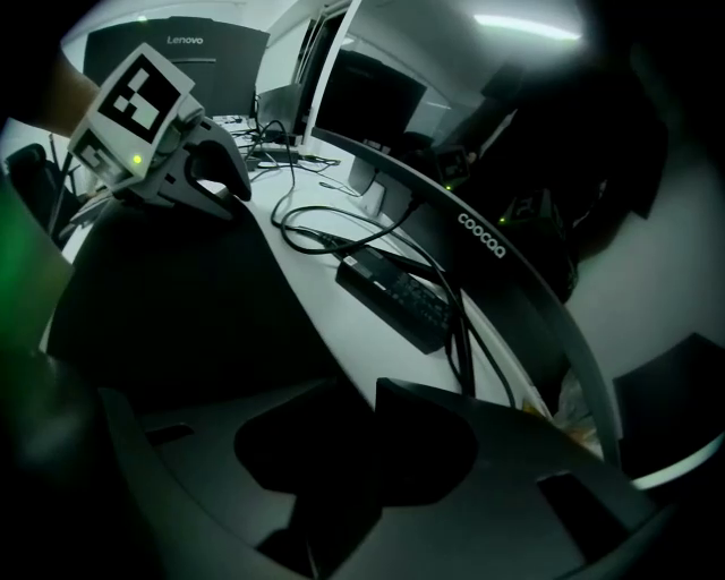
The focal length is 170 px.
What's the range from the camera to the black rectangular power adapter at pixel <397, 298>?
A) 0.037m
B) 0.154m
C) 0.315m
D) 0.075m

B) 0.154m

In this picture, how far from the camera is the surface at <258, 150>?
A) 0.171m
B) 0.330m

B) 0.330m

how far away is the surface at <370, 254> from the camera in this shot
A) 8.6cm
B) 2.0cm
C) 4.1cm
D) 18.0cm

D) 18.0cm

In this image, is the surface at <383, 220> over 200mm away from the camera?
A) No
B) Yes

B) Yes

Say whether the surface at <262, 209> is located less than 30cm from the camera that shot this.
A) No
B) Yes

B) Yes

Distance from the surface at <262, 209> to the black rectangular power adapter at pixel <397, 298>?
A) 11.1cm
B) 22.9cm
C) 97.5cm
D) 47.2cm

B) 22.9cm

